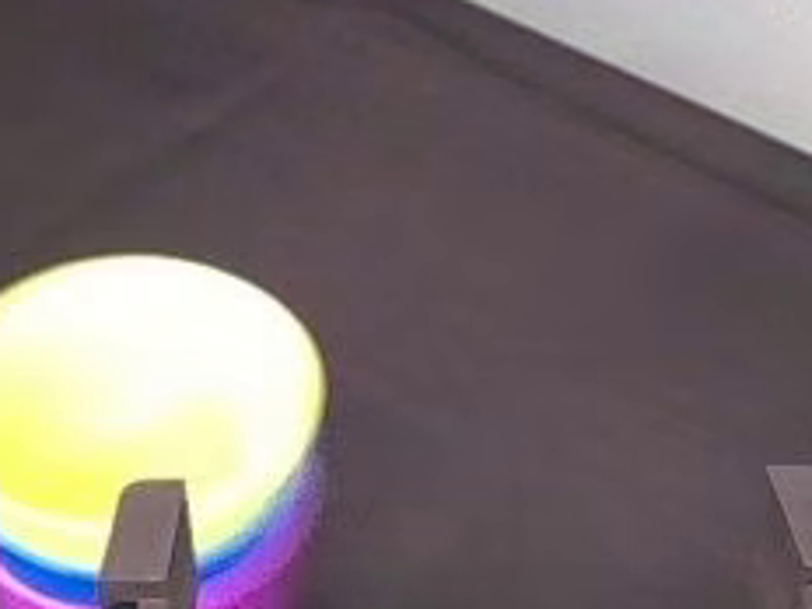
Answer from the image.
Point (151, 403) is 98mm above the table.
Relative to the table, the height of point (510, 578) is 0mm.
